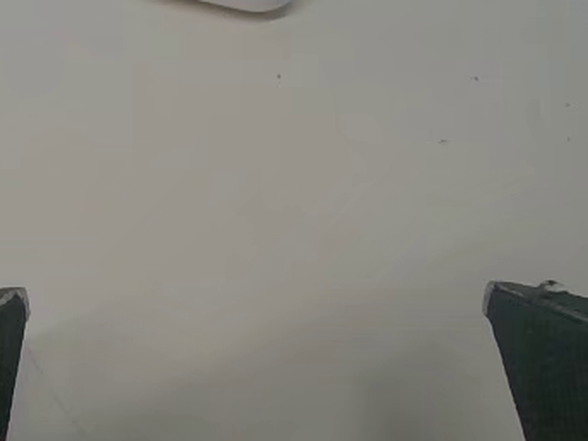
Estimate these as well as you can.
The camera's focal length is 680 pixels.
> Which one is more distant from the lens: pixel (x=267, y=433) or pixel (x=539, y=352)?
pixel (x=267, y=433)
> Compared with pixel (x=296, y=40), is pixel (x=240, y=311) farther from the camera? True or false?
false
> From the viewpoint of this shot, is pixel (x=576, y=347) under 200 mm away? True or false?
true
> Quick one: depth of pixel (x=219, y=402) in mm?
115
> how far apart pixel (x=219, y=402) and pixel (x=267, y=433)
[mm]
10
> How far away does pixel (x=551, y=419) sit from the point where this was shot in mm?
84
> distance pixel (x=551, y=419) and pixel (x=539, y=352)
[mm]
9
